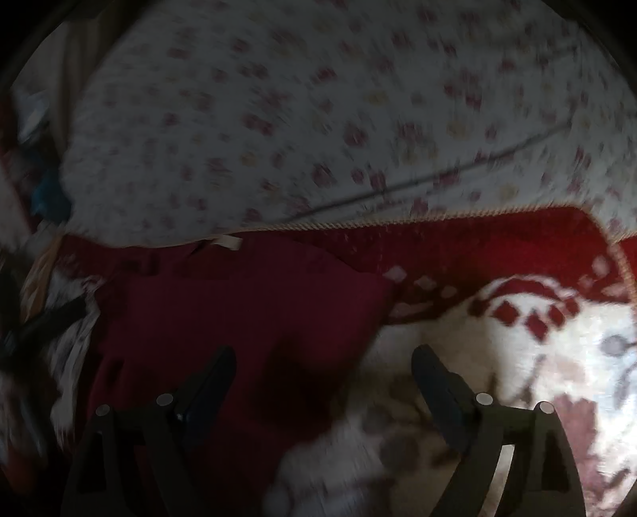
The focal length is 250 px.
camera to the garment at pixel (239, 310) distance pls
Its depth is about 20.6 cm.
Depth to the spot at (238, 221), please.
Estimated at 34.6 cm.
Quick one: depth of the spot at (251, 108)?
It's roughly 26.6 cm from the lens.
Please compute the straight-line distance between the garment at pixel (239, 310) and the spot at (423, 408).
Approximately 17.0 cm.
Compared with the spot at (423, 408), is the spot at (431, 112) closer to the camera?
nope
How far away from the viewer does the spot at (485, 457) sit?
4.2 cm.
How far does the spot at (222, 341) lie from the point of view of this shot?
I'd estimate 19.1 cm.
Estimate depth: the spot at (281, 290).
20.7 cm.
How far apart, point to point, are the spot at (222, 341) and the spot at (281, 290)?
It comes to 6.7 cm.
